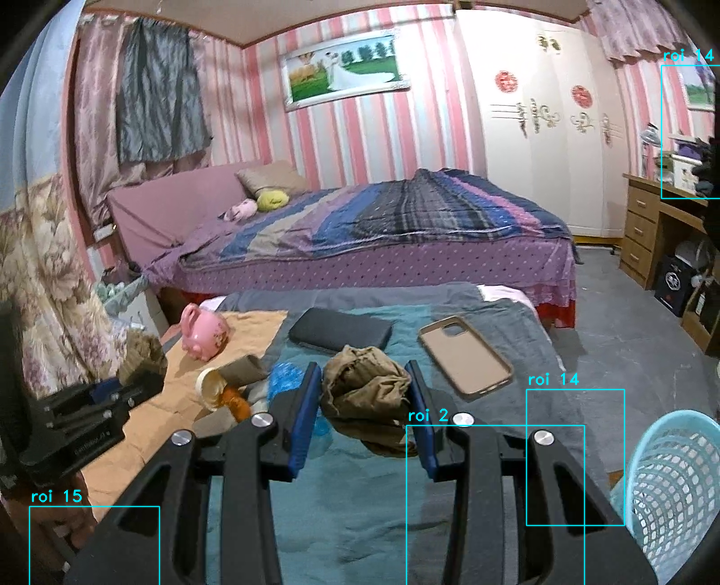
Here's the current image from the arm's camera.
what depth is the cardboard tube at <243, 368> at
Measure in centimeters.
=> ~31.7 cm
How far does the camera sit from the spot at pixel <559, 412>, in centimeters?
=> ~22.0 cm
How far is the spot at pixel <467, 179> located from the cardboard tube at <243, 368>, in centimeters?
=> ~214.3 cm
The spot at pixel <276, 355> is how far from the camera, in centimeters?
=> ~40.8 cm
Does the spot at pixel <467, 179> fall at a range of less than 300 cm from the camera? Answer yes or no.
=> yes
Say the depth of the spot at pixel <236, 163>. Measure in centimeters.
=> ~234.3 cm
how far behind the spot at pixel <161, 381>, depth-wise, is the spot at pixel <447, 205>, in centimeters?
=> ~90.9 cm
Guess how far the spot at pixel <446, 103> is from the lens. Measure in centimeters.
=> ~214.8 cm
